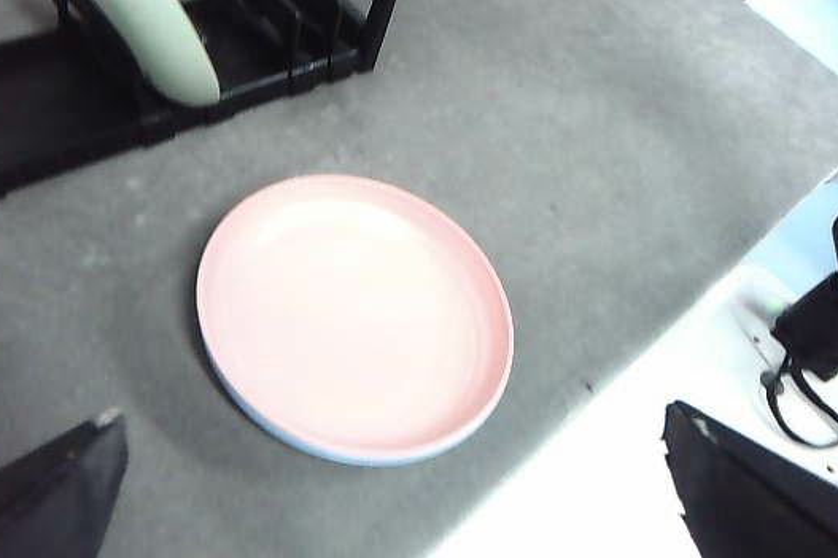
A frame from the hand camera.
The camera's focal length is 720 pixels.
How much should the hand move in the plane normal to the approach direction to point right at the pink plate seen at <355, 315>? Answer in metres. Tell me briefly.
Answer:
Move 0.029 m left and 0.133 m down.
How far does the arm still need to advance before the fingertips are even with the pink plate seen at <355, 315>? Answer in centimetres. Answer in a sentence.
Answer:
Depth-wise, along the approach, the pink plate seen at <355, 315> lies in front of the fingers by 32.5 cm.
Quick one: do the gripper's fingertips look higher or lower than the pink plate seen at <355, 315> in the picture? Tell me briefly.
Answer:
The gripper's fingertips are lower in the picture.
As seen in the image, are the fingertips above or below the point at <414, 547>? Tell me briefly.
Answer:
In the image, the fingertips are above the point at <414, 547>.
